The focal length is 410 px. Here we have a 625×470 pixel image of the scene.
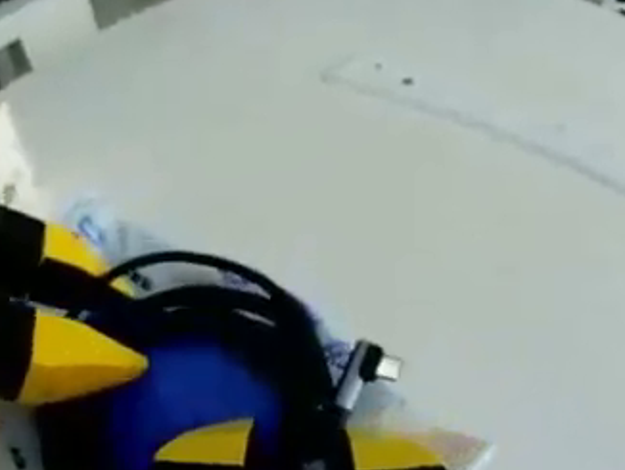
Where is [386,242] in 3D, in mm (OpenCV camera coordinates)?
(34, 3, 188)

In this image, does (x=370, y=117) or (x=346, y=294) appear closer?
(x=346, y=294)

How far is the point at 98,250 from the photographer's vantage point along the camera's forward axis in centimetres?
17.8

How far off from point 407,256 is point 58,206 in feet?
0.71

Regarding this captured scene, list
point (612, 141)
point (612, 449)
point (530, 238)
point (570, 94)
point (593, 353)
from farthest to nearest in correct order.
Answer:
point (570, 94)
point (612, 141)
point (530, 238)
point (593, 353)
point (612, 449)

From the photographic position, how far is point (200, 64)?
0.36 m

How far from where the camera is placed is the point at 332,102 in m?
0.28

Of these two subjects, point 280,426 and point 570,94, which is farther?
point 570,94

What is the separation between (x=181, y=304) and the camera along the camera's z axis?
149 millimetres

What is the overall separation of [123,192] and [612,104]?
392 millimetres

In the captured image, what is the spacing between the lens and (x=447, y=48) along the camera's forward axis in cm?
34.1

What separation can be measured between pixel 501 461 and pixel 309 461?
7.0 centimetres

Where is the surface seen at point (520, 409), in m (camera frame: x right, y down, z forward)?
(0.078, 0.064, 0.127)

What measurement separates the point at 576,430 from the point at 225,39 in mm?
445

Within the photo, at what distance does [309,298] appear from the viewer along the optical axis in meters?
0.17

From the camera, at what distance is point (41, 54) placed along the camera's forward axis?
1.42 m

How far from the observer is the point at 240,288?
16.3 centimetres
